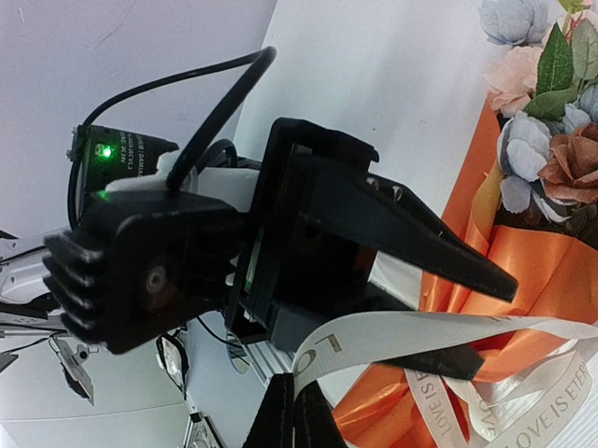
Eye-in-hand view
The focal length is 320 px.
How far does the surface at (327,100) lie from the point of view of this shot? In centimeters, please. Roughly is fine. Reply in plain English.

Relative to the camera, the surface at (327,100) sits at a depth of 40 cm.

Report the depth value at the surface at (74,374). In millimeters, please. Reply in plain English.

From the lens, the surface at (74,374) is about 690 mm away.

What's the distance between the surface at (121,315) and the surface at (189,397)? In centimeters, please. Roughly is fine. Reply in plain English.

The direct distance between the surface at (121,315) and the surface at (189,397) works out to 96 cm.

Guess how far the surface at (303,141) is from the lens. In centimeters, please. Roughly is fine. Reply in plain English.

The z-distance from the camera to the surface at (303,141) is 12 cm.

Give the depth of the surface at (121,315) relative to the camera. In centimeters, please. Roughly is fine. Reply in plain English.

Relative to the camera, the surface at (121,315) sits at a depth of 7 cm.

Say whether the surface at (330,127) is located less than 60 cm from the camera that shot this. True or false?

True.

